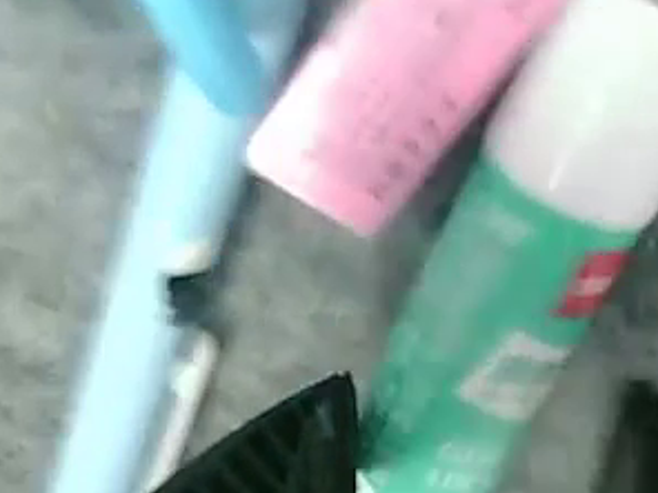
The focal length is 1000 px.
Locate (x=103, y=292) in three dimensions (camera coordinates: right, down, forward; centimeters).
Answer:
(-3.2, 0.6, 14.7)

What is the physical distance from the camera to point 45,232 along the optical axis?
144mm

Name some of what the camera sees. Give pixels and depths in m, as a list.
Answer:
- glue stick [570, 189]: 0.114 m
- pen [136, 323]: 0.144 m

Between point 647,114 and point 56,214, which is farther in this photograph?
point 56,214

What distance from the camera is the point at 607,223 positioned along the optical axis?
0.115 metres

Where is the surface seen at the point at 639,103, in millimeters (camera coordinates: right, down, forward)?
(34, -16, 108)

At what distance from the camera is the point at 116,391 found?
150 mm

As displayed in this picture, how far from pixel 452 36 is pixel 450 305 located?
3.5 cm

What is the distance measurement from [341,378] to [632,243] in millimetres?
43

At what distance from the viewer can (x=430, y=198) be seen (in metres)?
0.134

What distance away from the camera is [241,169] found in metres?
0.133

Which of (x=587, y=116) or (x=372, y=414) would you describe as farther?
(x=372, y=414)

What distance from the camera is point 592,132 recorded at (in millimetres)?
110

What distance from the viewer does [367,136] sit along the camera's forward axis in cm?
12.1

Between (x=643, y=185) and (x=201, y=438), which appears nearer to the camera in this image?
(x=643, y=185)

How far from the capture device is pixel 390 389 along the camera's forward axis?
0.452ft

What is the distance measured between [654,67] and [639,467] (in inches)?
1.76
